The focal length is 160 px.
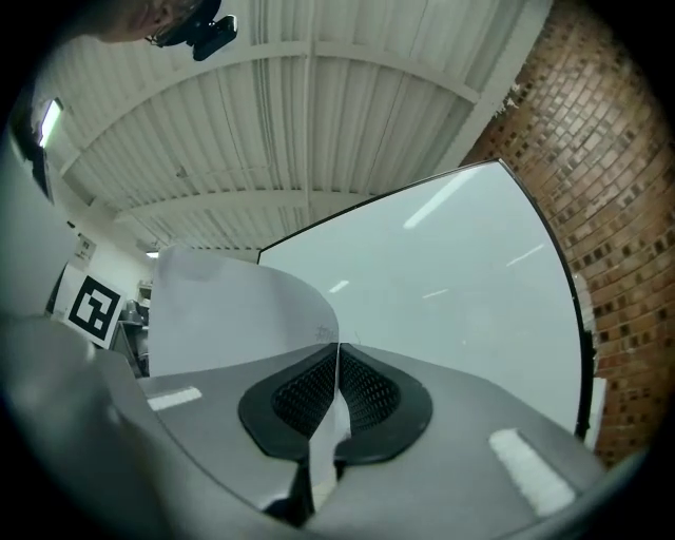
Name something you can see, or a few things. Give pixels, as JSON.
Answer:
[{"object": "sheet", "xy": [228, 311]}]

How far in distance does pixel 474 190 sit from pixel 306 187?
1.568 m

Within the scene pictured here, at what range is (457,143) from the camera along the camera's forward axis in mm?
1001

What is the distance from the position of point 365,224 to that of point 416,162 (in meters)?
1.586

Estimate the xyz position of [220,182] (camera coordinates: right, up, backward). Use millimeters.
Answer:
(-1489, 1070, -1614)

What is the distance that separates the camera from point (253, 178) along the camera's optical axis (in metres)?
1.635

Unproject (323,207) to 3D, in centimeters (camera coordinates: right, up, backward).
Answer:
(-20.1, 81.4, -208.1)

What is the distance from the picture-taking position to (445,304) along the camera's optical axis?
320mm

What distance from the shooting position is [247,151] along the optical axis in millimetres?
1303

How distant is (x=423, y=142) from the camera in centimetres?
124.5

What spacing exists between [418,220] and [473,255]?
0.581 feet

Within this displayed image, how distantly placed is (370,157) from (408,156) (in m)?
0.413

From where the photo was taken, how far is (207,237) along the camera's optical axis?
2631mm

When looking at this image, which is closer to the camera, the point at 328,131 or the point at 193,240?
the point at 328,131

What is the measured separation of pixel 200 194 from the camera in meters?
1.712

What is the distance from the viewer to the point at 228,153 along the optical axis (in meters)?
1.282

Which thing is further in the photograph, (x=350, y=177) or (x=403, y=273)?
(x=350, y=177)

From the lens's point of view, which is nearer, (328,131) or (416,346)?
(416,346)
